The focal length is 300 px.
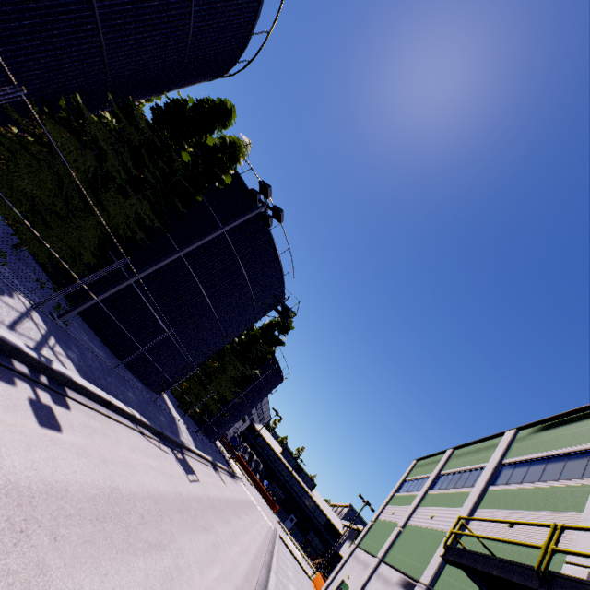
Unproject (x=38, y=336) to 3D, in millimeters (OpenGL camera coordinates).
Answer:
(-7486, -1223, -8602)

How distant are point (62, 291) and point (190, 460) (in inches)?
468

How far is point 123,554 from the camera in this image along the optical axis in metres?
5.06

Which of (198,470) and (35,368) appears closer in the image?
(35,368)

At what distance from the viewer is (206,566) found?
807cm

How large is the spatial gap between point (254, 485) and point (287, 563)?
118 ft

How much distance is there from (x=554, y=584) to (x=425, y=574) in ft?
42.2

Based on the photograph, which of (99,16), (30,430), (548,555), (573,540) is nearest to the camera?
(30,430)

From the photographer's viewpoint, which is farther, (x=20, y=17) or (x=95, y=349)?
(x=95, y=349)

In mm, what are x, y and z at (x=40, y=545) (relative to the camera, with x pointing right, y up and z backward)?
(-3164, -3107, -3662)

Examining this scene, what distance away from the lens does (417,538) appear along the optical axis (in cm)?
1842

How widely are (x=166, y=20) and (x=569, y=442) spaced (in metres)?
22.9

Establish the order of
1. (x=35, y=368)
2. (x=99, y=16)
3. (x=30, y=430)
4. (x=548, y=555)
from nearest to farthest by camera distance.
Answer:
(x=30, y=430) < (x=548, y=555) < (x=35, y=368) < (x=99, y=16)

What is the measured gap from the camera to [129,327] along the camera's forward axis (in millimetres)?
16734

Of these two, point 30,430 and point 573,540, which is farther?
point 573,540

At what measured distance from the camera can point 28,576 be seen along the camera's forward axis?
128 inches

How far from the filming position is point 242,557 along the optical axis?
12453 millimetres

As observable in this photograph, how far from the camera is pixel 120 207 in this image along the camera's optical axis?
44.6 ft

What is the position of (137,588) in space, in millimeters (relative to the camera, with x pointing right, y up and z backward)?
(-2558, -4778, -4801)

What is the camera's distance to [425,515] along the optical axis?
19859 millimetres

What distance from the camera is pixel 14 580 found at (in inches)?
121

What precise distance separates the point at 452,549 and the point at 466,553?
2.60 ft

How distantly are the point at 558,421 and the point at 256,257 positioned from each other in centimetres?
1942
